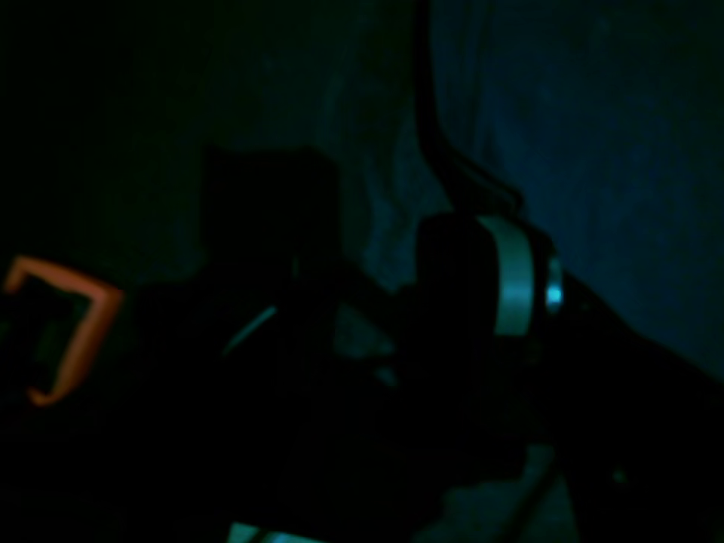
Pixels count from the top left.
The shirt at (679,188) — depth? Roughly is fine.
Estimated at 136 mm.

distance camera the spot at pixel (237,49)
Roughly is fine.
Looks like 143 mm.

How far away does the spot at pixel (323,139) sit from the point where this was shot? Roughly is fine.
It's 139 mm away.

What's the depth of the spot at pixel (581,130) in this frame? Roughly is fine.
Around 142 mm.

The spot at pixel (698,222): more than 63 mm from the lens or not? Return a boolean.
True

